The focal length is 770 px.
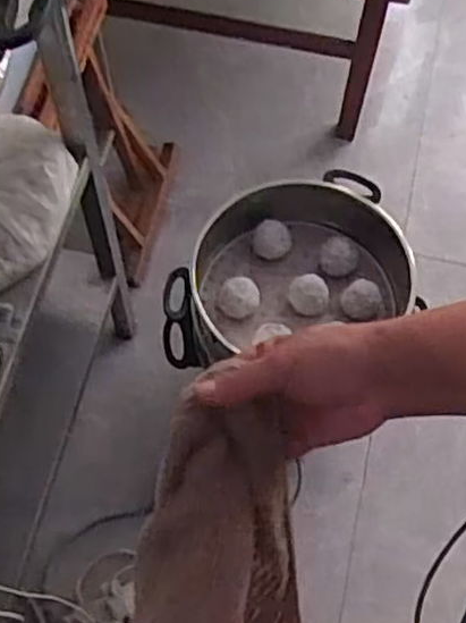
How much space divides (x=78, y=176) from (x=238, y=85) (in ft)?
3.148

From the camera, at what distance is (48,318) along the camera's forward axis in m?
1.456

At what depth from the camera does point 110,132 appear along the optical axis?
148.3cm

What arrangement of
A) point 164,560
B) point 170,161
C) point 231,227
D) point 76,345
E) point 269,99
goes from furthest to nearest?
point 269,99
point 170,161
point 76,345
point 231,227
point 164,560

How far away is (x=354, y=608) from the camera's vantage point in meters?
1.259

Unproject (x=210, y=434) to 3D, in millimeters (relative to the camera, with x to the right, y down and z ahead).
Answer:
(-15, 81, 503)

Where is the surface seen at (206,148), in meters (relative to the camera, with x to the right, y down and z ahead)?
(-0.057, -0.359, 1.754)

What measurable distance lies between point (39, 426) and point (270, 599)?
2.897 feet

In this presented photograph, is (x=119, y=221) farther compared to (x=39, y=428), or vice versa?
(x=119, y=221)

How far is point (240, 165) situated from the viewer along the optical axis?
5.838 feet

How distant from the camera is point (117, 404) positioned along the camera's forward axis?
4.623 feet

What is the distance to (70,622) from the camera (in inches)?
47.23

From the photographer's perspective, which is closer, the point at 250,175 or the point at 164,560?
the point at 164,560

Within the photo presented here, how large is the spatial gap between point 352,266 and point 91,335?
523mm

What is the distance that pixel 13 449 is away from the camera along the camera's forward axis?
1.306 metres

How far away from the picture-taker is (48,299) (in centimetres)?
132.1

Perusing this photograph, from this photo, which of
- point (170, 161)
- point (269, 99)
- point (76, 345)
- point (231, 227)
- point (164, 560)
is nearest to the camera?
point (164, 560)

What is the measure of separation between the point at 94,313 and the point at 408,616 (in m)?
0.751

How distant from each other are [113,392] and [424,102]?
1018 mm

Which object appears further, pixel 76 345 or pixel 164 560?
pixel 76 345

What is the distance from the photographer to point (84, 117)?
39.87 inches

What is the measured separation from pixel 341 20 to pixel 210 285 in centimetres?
57.4

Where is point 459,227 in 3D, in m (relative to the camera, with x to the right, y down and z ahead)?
(0.489, -0.179, 1.673)
